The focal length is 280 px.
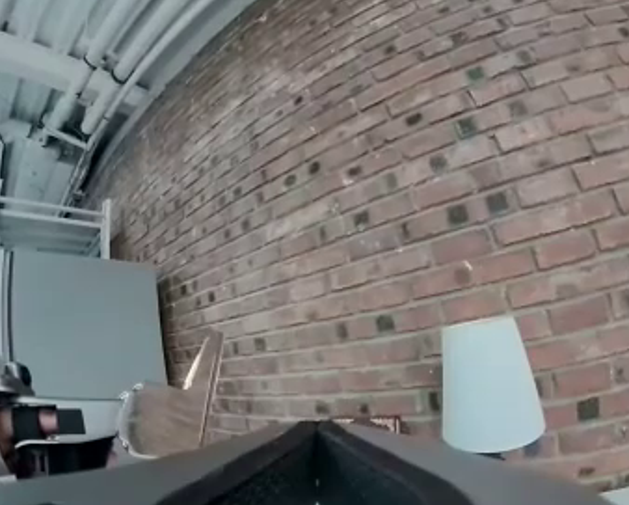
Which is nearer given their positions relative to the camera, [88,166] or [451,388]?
[451,388]

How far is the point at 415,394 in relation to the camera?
19.92 inches

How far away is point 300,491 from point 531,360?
1.705ft

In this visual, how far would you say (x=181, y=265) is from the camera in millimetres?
995

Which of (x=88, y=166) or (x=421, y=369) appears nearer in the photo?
(x=421, y=369)

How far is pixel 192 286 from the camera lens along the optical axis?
941 mm

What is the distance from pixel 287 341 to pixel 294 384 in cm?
11.2

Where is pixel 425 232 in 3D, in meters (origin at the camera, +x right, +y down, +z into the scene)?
(0.223, -0.044, 0.548)

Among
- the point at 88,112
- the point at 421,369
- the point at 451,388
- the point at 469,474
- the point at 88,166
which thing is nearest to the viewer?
the point at 469,474

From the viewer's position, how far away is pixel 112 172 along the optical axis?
162.5 cm

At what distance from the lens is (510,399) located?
0.30 meters

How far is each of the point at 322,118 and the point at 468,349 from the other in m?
0.65

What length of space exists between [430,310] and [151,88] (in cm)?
187.7

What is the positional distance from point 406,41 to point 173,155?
0.99 metres

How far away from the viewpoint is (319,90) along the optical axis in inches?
29.37

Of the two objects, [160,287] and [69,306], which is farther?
[160,287]

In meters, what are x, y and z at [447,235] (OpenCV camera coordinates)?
(0.260, -0.036, 0.525)

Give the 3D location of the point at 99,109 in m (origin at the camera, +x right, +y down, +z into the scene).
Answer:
(-1.168, -0.816, 1.264)

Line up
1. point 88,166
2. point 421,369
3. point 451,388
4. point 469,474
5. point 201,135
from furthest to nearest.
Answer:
point 88,166 → point 201,135 → point 421,369 → point 451,388 → point 469,474

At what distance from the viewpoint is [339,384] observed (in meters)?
0.60

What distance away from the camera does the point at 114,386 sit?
70.7 centimetres

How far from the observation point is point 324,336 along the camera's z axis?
637mm

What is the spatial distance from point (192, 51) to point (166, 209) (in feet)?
2.79
